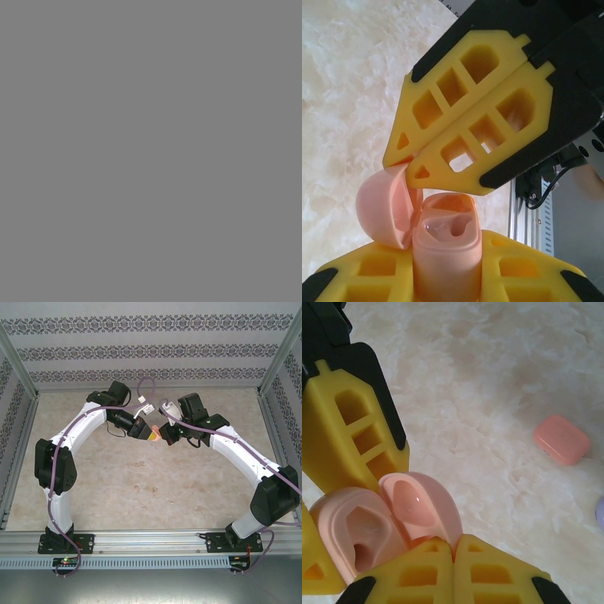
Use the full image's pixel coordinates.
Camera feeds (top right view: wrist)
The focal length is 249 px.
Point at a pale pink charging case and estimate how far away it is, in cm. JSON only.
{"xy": [445, 252], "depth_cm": 6.3}
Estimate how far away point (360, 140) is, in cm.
31.4
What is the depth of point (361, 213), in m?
0.070
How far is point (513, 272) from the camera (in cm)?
7.0
